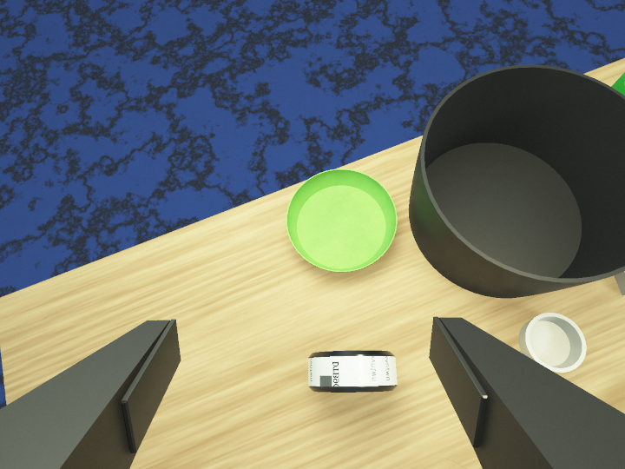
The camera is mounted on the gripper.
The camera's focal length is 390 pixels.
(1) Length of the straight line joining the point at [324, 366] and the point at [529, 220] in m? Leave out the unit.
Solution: 0.301
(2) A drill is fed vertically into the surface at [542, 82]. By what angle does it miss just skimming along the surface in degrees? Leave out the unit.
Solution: 3
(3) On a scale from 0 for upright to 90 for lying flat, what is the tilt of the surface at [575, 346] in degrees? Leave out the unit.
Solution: 7
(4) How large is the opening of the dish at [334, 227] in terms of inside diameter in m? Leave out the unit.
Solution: 0.125
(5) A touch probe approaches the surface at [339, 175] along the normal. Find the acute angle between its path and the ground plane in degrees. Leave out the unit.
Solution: 18
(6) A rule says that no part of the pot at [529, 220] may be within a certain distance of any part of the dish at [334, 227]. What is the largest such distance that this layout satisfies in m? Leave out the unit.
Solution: 0.016
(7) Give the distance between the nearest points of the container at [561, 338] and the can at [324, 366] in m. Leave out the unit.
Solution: 0.138
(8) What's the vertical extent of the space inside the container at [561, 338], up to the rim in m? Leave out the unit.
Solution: 0.018
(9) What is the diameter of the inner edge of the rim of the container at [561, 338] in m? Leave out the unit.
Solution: 0.051
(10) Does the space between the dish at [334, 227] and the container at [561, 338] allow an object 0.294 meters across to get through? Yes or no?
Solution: no
